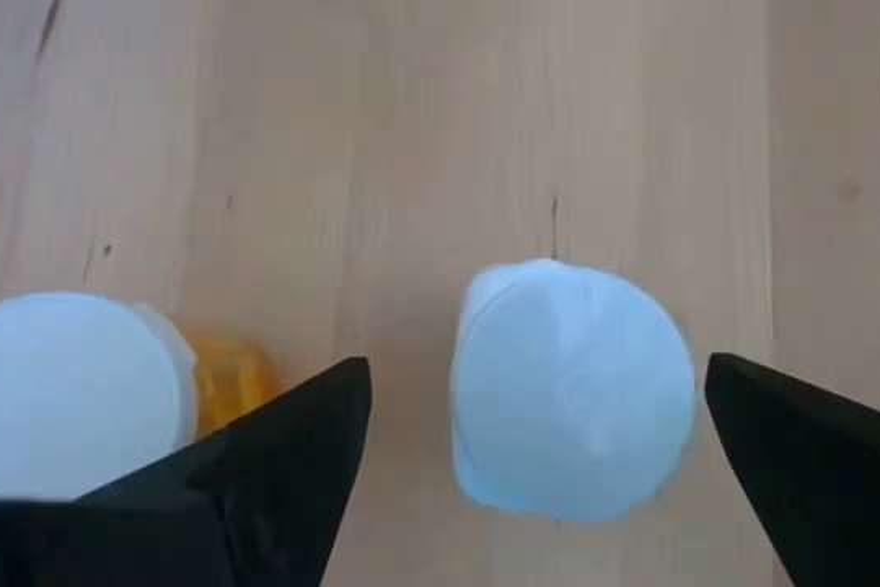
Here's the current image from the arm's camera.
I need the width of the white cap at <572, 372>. Around 3.9cm.
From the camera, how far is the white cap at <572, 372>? Around 8.1cm.
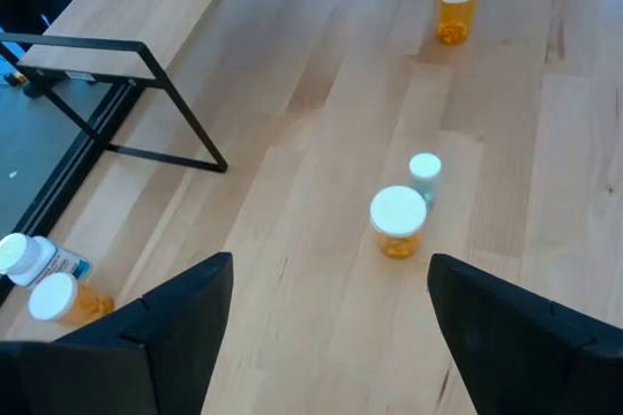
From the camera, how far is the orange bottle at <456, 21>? Around 44.2cm.
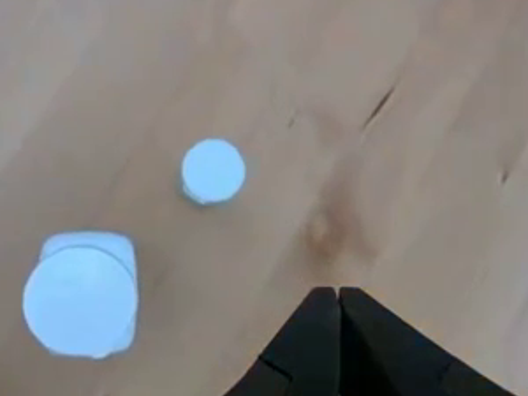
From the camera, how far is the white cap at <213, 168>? Around 24.0cm.
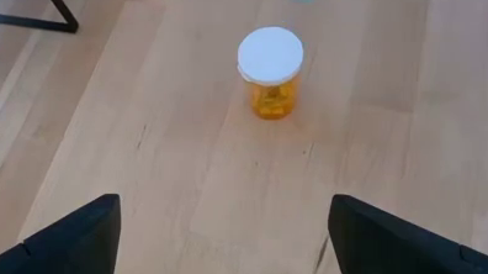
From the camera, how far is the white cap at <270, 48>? Around 28.0cm.
